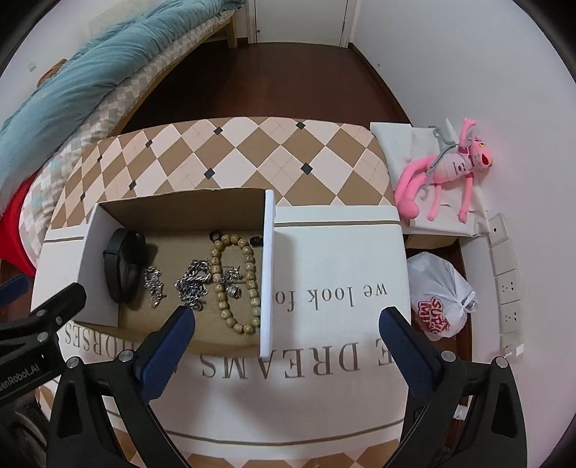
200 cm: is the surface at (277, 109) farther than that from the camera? No.
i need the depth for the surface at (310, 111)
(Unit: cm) About 98.4 cm.
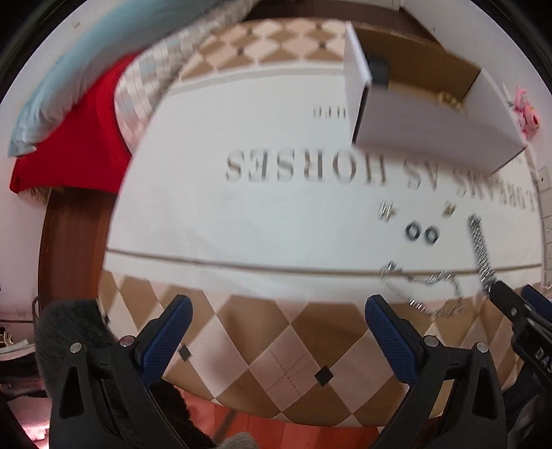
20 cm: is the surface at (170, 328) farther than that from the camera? No.
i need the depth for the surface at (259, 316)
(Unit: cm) About 15.3 cm.
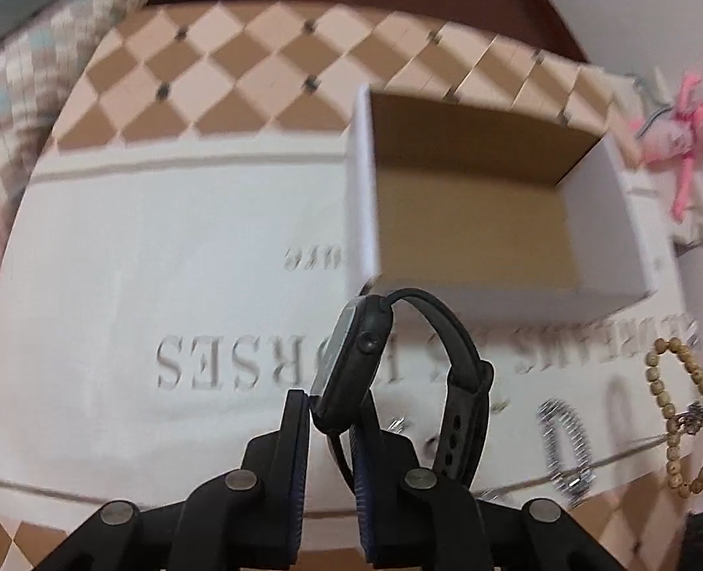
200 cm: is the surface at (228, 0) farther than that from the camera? No.
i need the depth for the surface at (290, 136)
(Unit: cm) About 30.9 cm.
